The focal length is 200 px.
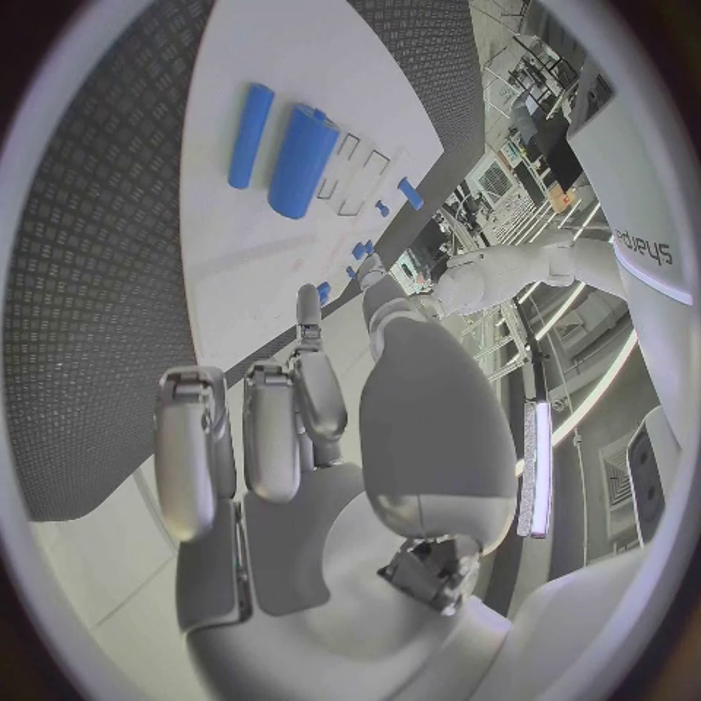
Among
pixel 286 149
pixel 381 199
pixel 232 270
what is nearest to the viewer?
pixel 286 149

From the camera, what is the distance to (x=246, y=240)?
154 mm

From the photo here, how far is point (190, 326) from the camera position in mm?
171

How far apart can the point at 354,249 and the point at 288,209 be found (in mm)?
235

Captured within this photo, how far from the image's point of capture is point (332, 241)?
0.270 meters

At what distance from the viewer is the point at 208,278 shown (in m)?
0.149

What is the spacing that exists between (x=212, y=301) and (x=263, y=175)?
0.115m

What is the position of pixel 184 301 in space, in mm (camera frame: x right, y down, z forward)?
(-147, -36, 144)

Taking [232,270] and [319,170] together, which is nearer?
[319,170]

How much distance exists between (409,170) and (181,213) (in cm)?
30.0

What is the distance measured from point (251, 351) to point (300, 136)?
0.323 metres

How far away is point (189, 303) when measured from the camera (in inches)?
5.86

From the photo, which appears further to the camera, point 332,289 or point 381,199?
point 332,289

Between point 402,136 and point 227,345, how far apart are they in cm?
32.3

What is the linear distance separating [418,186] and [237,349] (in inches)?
16.84

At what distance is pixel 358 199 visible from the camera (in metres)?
0.198

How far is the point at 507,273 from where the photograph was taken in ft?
1.121

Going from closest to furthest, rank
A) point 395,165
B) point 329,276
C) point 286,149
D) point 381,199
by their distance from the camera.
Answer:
point 286,149
point 395,165
point 381,199
point 329,276

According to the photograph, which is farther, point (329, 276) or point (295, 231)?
point (329, 276)

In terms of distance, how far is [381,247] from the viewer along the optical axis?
1.601ft

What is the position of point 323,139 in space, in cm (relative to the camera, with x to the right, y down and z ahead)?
(-1.3, -10.6, 9.6)

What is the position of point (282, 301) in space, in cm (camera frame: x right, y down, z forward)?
(-9.9, -6.2, 30.4)

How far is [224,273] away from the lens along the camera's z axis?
0.161 m
